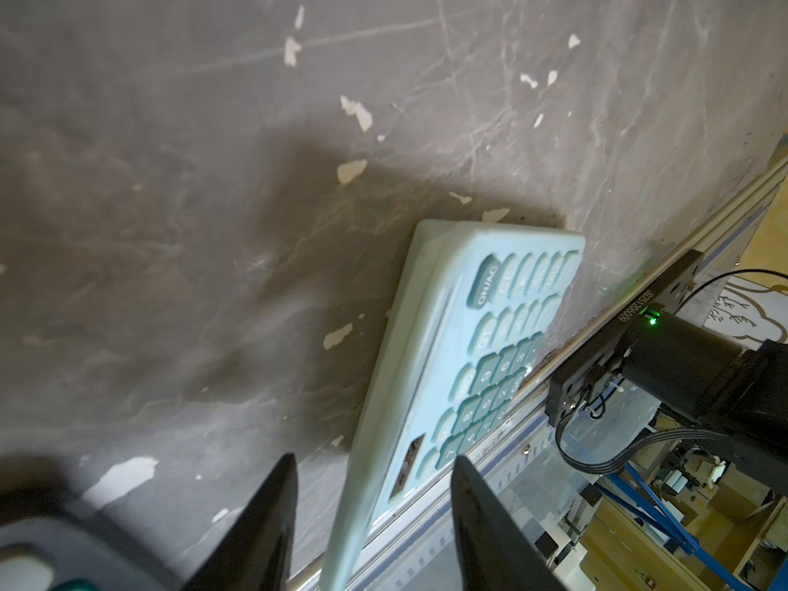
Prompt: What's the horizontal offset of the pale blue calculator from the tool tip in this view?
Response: right 3.7 centimeters

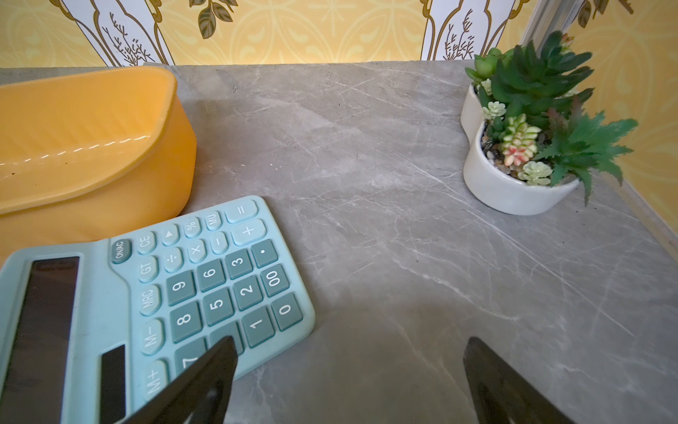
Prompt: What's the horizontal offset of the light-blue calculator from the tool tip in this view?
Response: left 13.6 centimeters

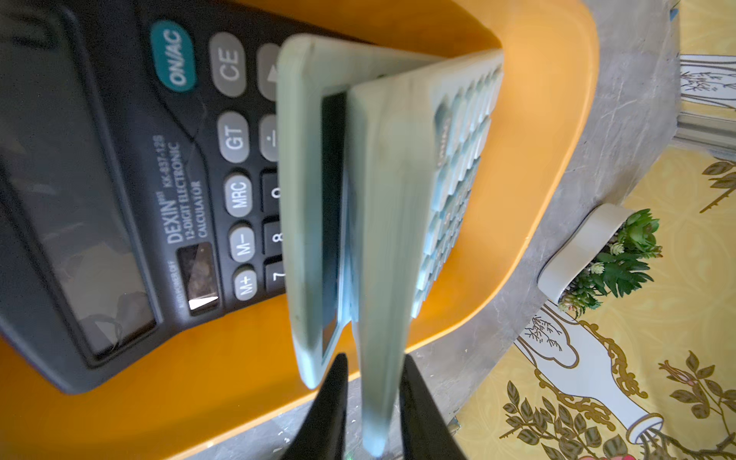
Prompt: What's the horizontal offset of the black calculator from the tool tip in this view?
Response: left 7.9 centimeters

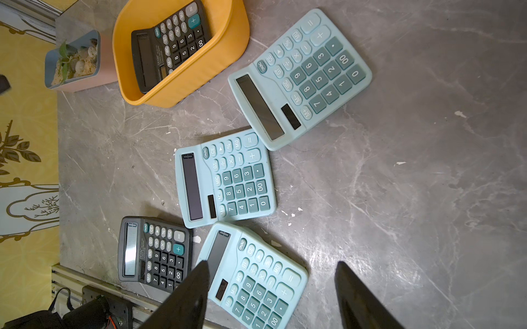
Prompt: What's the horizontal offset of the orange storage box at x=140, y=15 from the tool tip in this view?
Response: left 22.5 centimeters

